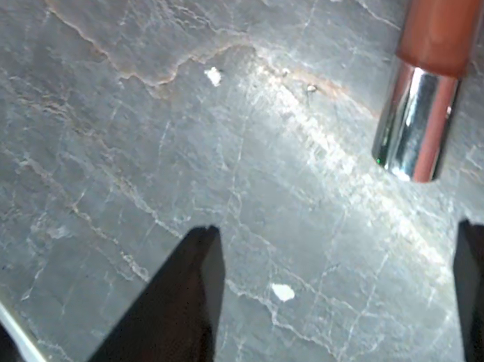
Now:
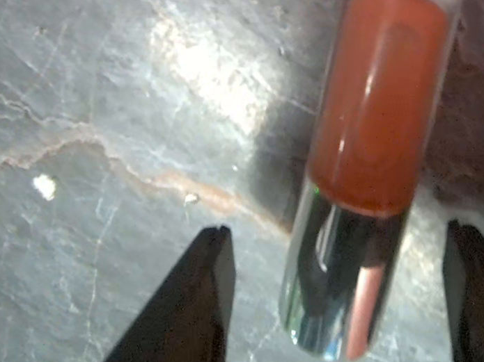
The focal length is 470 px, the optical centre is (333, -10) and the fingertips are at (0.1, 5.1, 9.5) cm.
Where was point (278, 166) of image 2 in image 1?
[373, 66]
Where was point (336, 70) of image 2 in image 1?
out of view
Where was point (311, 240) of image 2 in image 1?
[396, 98]
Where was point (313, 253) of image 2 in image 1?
[395, 111]
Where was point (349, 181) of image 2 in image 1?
[424, 55]
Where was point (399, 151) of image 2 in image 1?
[458, 36]
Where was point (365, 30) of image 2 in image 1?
out of view
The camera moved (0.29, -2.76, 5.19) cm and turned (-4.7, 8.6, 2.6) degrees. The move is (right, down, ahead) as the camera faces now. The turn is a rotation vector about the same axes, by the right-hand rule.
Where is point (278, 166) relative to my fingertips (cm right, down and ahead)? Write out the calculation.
Match in image 1: (373, 66)
Lens distortion: small
Corrected for the turn = (373, 66) rotated by (4.7, -8.6, -2.6) degrees = (305, 26)
Disparity in y = 26 - 166 = -140 px
Pixels from centre = 26 - (-10) = 36 px
Depth = (focal length * move down - pixels from centre * move ahead) / disparity = (470 * (-2.76) - 36 * 5.19) / (-140) = (-1297.2 - 186.84) / (-140) = -1484.04 / (-140) = 10.6 cm
Right of the camera ~ -1.2 cm
Down from the camera ~ 3.7 cm
From the fingertips = (right, down, depth) - fingertips = (-1.2, 3.7, 10.6) - (0.1, 5.1, 9.5) = (-1.3, -1.4, 1.1) cm
Between the fingers? no
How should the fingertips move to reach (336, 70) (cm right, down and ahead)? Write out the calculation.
Match in image 1: out of view, so can't triangulate
Depth ~ 9.0 cm
Right of the camera = (x - centre x) * depth / focal length = (336 - 333) * 9.0 / 470 = 0.1 cm
Down from the camera = (y - centre y) * depth / focal length = (70 - (-10)) * 9.0 / 470 = 1.5 cm
From the fingertips = (right, down, depth) - fingertips = (0.1, 1.5, 9.0) - (0.1, 5.1, 9.5) = (0.0, -3.6, -0.5) cm
Between the fingers? no
